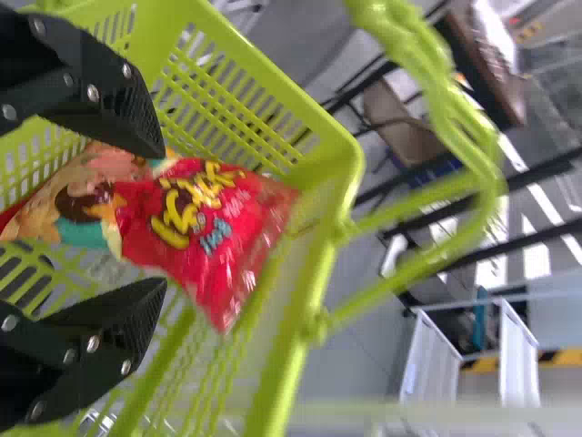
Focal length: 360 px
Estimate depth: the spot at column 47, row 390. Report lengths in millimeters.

98 mm.

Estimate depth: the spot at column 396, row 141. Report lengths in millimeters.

1561 mm.

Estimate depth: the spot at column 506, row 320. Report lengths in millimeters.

1523 mm.

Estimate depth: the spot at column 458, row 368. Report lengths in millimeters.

1876 mm.

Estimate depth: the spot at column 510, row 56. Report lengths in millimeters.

1085 mm.

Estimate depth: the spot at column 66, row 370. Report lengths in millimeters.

104 mm.

